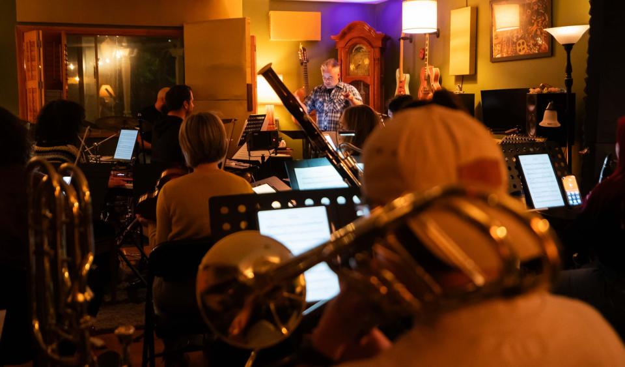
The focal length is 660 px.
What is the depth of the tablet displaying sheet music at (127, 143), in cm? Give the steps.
Edges: (129, 129), (122, 160)
Real size ≈ 27.2 cm
Apparent size = √((129 - 122)² + (160 - 129)²) = 32 px
Depth = focal length × real size / apparent size = 660 × 27.2 / 32 = 561.0 cm
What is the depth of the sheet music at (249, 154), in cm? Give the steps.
Edges: (236, 151), (272, 152)
Real size ≈ 32.1 cm
Apparent size = √((272 - 236)² + (152 - 151)²) = 36 px
Depth = focal length × real size / apparent size = 660 × 32.1 / 36 = 588.5 cm
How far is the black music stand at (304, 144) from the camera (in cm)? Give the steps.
Edges: (287, 130), (311, 158)
Real size ≈ 35.0 cm
Apparent size = √((311 - 287)² + (158 - 130)²) = 37 px
Depth = focal length × real size / apparent size = 660 × 35.0 / 37 = 624.3 cm
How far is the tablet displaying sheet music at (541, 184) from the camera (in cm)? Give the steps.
Edges: (533, 153), (547, 209)
Real size ≈ 26.0 cm
Apparent size = √((547 - 533)² + (209 - 153)²) = 58 px
Depth = focal length × real size / apparent size = 660 × 26.0 / 58 = 295.9 cm
